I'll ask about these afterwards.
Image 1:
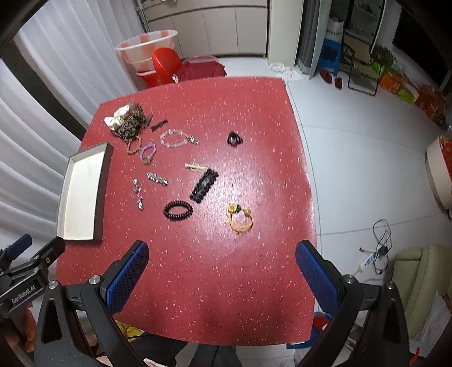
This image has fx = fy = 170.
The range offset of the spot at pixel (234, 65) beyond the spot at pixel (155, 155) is 944 mm.
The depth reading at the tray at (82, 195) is 407 mm.
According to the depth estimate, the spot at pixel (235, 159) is 391 mm from the camera.
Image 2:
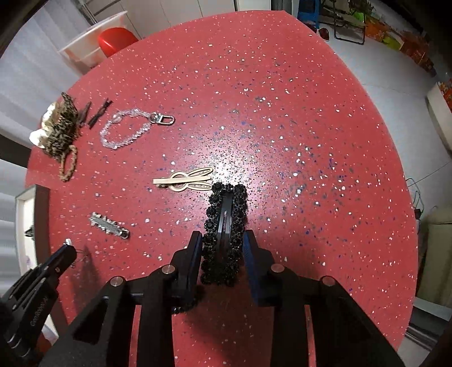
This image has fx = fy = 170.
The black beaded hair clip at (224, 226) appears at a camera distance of 119 mm.
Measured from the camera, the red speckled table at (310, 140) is 146 mm away.
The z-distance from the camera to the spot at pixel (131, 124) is 181 mm.
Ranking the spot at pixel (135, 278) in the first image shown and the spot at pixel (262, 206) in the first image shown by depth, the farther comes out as the spot at pixel (262, 206) in the first image shown.
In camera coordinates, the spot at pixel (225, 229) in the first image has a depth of 343 mm.
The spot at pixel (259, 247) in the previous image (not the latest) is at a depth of 325 mm.
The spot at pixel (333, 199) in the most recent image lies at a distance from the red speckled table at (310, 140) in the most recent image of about 59 mm.
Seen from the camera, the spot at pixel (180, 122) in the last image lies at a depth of 169 mm.
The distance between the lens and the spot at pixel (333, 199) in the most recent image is 133 mm.
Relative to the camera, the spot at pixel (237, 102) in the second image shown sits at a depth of 164 mm.
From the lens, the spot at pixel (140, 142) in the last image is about 173 mm away.
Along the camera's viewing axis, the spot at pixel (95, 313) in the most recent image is 43 mm out.
